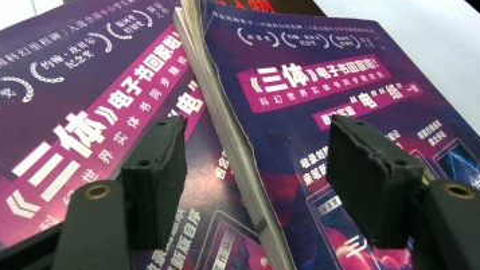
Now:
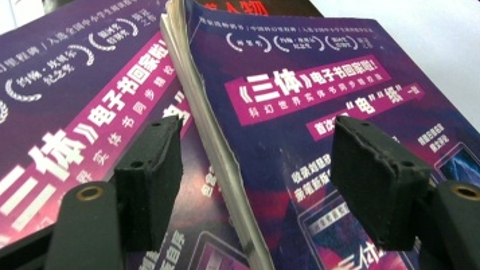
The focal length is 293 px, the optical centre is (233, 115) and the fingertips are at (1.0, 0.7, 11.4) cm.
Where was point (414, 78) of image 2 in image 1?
[414, 77]
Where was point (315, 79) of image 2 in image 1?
[320, 74]
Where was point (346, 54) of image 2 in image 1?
[349, 52]
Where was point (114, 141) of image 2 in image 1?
[133, 124]
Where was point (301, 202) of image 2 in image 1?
[310, 185]
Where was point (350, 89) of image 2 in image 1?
[353, 84]
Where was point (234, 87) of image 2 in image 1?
[246, 78]
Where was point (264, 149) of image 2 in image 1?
[274, 136]
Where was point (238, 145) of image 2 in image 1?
[250, 131]
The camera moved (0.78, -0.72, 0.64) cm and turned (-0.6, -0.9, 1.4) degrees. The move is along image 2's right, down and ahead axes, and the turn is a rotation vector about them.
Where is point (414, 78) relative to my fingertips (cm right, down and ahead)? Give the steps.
In image 1: (414, 77)
Lens distortion: small
Without the rotation = (414, 77) rotated by (0.6, 0.9, -1.4) degrees = (420, 69)
Parallax in y = 69 - 78 = -9 px, too small to triangulate
Depth: about 20.7 cm
Right of the camera = (x - centre x) * depth / focal length = (414 - 233) * 20.7 / 293 = 12.8 cm
Down from the camera = (y - centre y) * depth / focal length = (78 - 115) * 20.7 / 293 = -2.6 cm
From the fingertips = (right, down, depth) - fingertips = (12.8, -2.6, 20.7) - (1.0, 0.7, 11.4) = (11.8, -3.3, 9.3) cm
If I closed now, would that point be between the fingertips? no
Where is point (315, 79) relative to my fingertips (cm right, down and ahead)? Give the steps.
In image 1: (320, 74)
Lens distortion: small
Without the rotation = (320, 74) rotated by (0.6, 0.9, -1.4) degrees = (324, 68)
Parallax in y = 68 - 79 = -11 px
Pixels from centre = 68 - 115 = -47 px
Depth = (focal length * move down - pixels from centre * move ahead) / parallax = (293 * (-0.72) - (-47) * 0.64) / (-11) = (-210.96 - (-30.08)) / (-11) = -180.88 / (-11) = 16.4 cm
Right of the camera = (x - centre x) * depth / focal length = (315 - 233) * 16.4 / 293 = 4.6 cm
Down from the camera = (y - centre y) * depth / focal length = (79 - 115) * 16.4 / 293 = -2.0 cm
From the fingertips = (right, down, depth) - fingertips = (4.6, -2.0, 16.4) - (1.0, 0.7, 11.4) = (3.6, -2.7, 5.0) cm
If I closed now, would that point be between the fingertips? no
